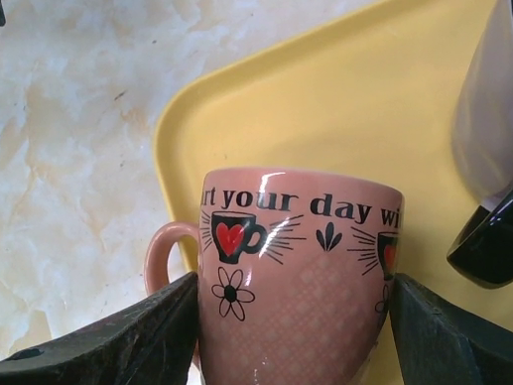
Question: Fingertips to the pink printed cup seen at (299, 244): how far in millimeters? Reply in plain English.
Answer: 46 mm from the fingertips.

